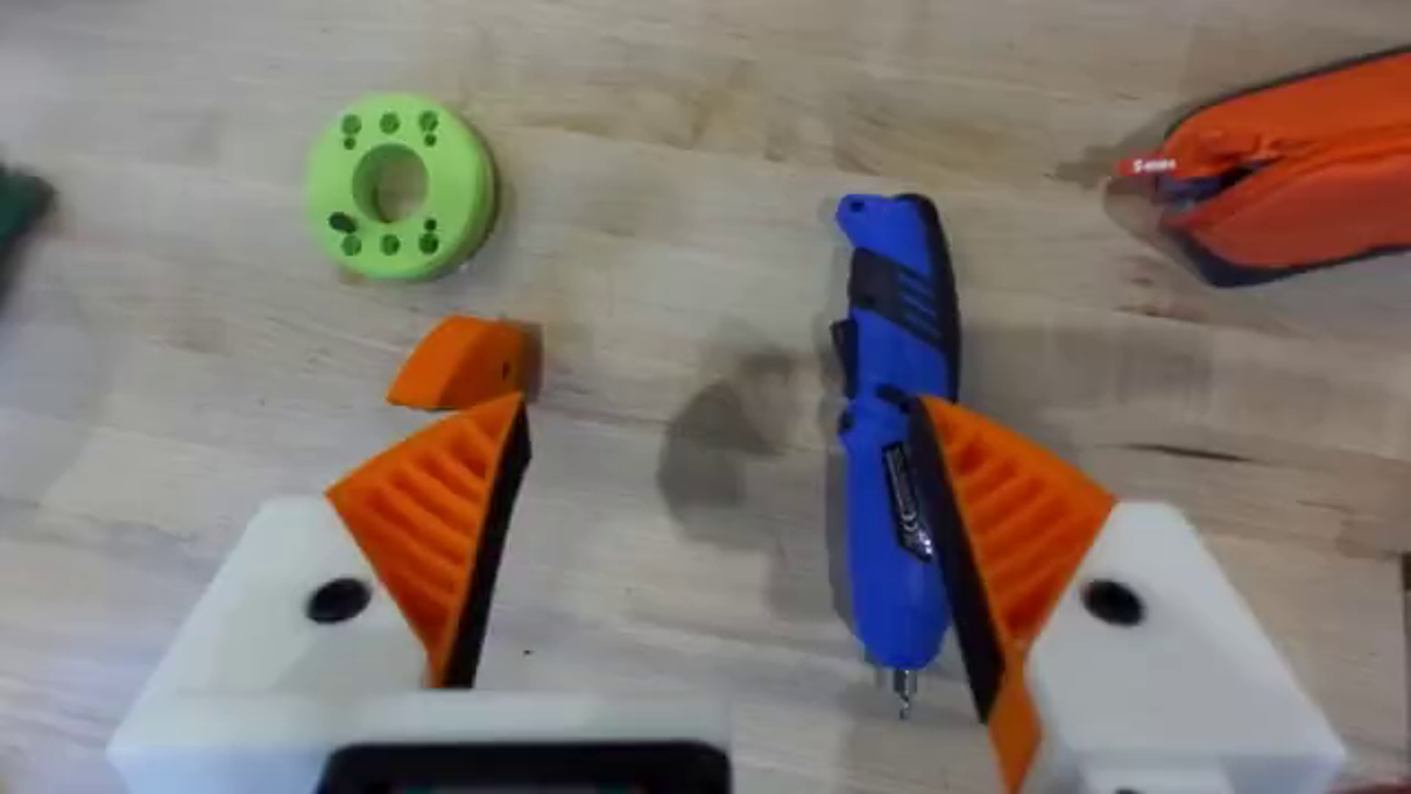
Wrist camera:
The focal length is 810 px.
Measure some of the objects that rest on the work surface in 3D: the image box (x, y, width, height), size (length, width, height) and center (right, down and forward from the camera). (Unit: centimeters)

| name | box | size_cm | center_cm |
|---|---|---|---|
| orange plastic piece | [386, 315, 139, 95] | [3.7, 2.9, 8.6] | [-10.0, -1.5, 35.2] |
| green plastic ring | [306, 95, 190, 185] | [8.8, 8.6, 2.7] | [-14.2, -9.9, 38.5] |

